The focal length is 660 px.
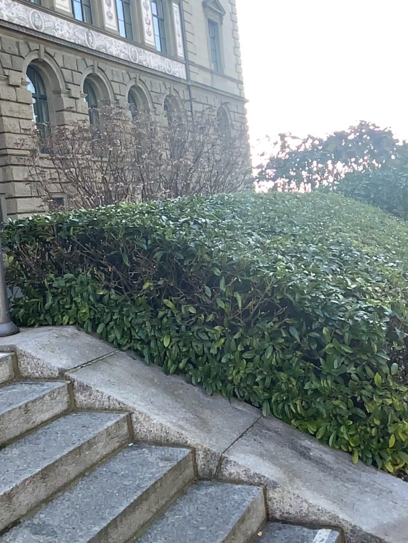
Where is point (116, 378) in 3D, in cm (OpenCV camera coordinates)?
(-46, 57, 349)

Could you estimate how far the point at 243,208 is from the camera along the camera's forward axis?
4653 millimetres

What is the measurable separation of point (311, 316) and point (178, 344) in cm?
75

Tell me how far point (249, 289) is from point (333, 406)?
2.47 ft

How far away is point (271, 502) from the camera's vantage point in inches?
115

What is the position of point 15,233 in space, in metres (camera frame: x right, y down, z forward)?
(-1.22, -0.24, 4.21)

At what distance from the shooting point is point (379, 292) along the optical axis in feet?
12.6

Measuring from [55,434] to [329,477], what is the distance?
129 centimetres

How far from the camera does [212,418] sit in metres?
3.34

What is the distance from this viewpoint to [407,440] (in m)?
3.32

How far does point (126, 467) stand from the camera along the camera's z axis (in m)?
2.87

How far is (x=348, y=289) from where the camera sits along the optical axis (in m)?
3.72

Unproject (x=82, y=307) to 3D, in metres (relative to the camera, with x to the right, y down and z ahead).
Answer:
(-0.73, 0.22, 3.97)

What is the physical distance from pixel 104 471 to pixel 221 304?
115 cm

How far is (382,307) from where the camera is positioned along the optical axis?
3627 mm

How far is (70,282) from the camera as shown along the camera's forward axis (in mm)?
4021

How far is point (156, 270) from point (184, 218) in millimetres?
507
